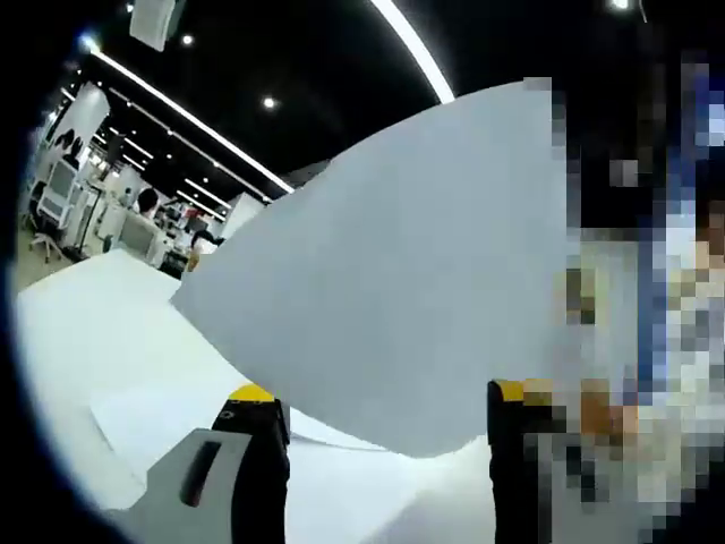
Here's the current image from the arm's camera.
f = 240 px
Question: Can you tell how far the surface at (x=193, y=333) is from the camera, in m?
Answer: 0.363 meters.

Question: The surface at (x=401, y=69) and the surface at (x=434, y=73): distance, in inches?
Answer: 22.1 inches.

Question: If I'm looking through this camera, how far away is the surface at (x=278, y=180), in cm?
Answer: 379.9 centimeters.

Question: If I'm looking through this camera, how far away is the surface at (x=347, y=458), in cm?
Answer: 22.1 centimeters.

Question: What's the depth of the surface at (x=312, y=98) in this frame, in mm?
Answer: 2056 millimeters.

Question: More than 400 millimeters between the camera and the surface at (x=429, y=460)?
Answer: No.

